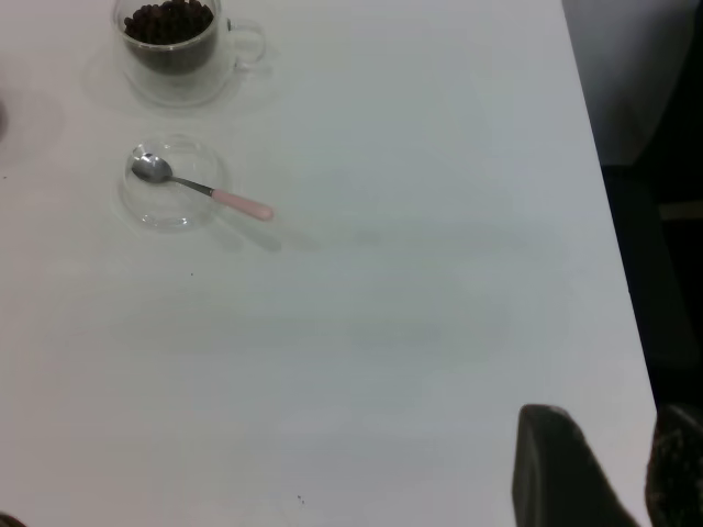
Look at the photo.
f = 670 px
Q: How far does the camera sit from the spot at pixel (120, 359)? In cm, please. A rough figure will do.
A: 48 cm
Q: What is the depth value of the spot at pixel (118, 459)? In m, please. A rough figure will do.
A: 0.44 m
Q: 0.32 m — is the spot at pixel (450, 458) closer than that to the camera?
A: nope
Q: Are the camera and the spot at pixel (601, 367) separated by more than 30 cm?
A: yep
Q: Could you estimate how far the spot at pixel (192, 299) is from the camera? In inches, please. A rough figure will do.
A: 20 in
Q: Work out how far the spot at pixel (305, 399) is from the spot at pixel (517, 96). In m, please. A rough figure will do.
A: 0.34 m
